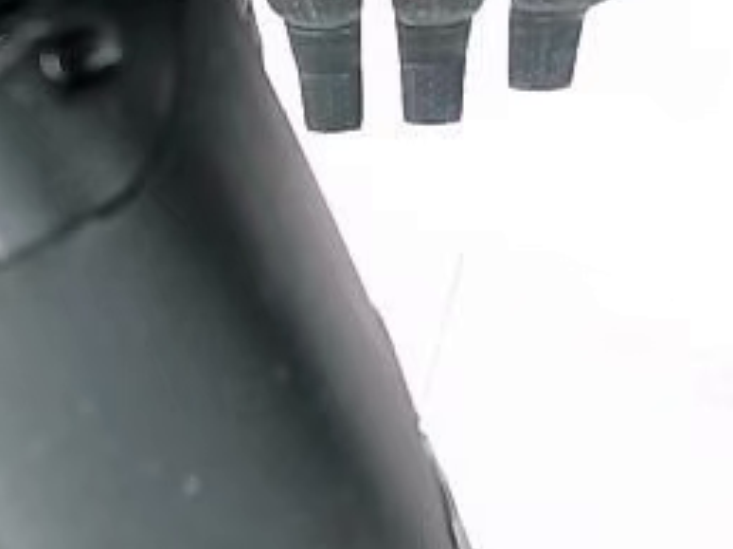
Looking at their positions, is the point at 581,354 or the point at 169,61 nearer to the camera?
the point at 169,61

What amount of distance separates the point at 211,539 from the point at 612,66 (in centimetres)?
60.1

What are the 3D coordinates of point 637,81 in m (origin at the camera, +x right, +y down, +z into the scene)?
(0.189, -0.137, 0.605)

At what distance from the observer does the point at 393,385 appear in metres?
0.08

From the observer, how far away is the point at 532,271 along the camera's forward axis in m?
0.68

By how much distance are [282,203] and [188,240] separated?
0.01m

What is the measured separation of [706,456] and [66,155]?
64.3cm

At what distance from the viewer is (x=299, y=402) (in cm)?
7.0

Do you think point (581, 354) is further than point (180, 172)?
Yes

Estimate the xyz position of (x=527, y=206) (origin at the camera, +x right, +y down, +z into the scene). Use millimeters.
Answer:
(122, -54, 669)

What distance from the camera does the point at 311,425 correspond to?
71 mm

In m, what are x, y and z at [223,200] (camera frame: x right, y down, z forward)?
(-0.011, -0.006, 0.062)

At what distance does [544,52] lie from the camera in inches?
6.16

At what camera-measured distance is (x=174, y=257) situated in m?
0.06

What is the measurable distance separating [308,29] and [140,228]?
3.55 inches

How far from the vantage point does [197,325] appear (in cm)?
6.2

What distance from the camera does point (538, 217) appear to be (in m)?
0.66

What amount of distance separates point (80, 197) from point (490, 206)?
64.3cm

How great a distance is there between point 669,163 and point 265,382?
58.6 cm

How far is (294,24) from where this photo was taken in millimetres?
138
